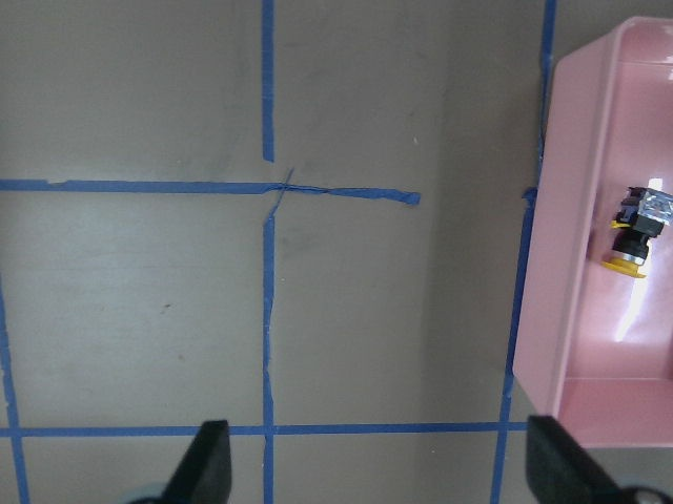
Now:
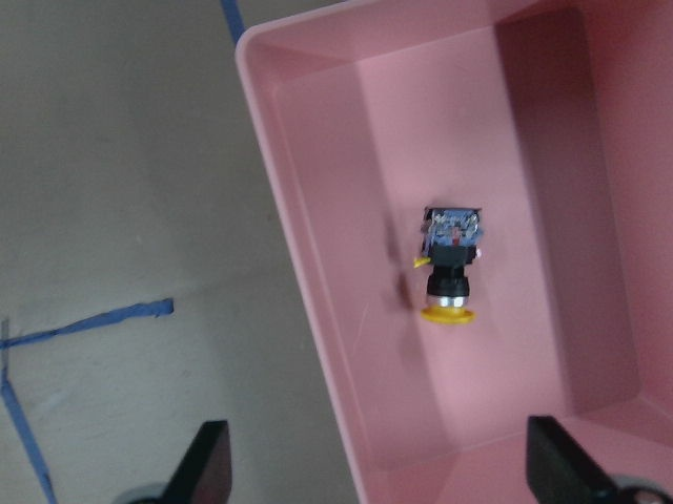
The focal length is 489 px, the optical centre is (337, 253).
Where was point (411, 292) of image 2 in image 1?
[594, 245]
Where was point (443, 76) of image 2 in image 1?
out of view
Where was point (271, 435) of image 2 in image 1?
[449, 322]
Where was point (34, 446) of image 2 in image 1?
[271, 274]
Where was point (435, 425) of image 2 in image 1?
[570, 353]
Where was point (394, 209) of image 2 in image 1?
[608, 180]
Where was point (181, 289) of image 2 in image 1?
[430, 189]
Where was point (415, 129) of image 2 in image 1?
[646, 126]
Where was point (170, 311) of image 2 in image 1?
[416, 203]
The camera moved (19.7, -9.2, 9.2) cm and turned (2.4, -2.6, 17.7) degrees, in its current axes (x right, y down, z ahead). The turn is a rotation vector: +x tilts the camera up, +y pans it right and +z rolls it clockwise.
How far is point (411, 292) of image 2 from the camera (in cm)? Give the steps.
In image 1: (594, 245)
Lens distortion: small
With the camera's turn undone = (594, 245) rotated by (-2.4, 2.6, -17.7) degrees = (610, 182)
Parallax in x = 610 - 411 = 199 px
Pixels from centre = 610 - 337 = 273 px
Depth = (focal length * move right - pixels from centre * move ahead) / parallax = (489 * 19.7 - 273 * 9.2) / 199 = (9633.3 - 2511.6) / 199 = 7121.7 / 199 = 35.8 cm
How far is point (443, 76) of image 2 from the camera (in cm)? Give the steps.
In image 1: out of view, so can't triangulate
Depth by eye ≈ 33.4 cm
